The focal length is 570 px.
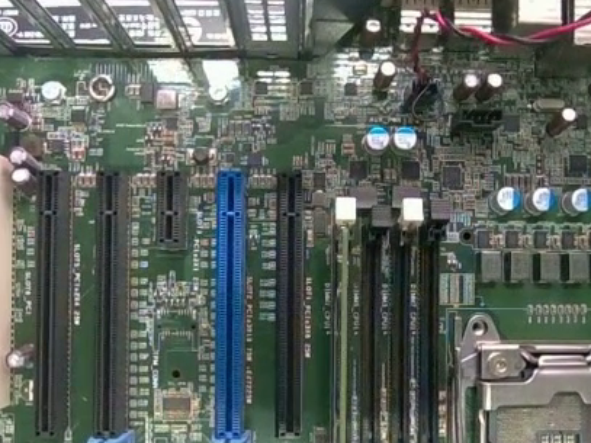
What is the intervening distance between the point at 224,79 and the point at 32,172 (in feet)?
0.24

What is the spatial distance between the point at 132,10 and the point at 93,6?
0.01 metres

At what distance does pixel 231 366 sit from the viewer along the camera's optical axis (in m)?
0.19

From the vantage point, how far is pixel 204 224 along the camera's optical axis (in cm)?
20.3

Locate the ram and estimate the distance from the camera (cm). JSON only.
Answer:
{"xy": [343, 356], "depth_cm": 19.4}

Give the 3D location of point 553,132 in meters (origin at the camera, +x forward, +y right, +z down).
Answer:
(0.204, 0.092, -0.031)

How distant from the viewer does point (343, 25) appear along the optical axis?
8.19 inches

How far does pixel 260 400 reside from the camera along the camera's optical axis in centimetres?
19.5

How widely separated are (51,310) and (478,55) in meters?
0.17

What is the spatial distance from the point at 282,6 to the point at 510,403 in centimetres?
14.8

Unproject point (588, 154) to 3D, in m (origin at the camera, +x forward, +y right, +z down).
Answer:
(0.206, 0.106, -0.024)

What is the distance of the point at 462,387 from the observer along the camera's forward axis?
0.19 m

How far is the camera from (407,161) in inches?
8.09

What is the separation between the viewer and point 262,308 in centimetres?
19.9

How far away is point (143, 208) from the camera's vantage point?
204 millimetres
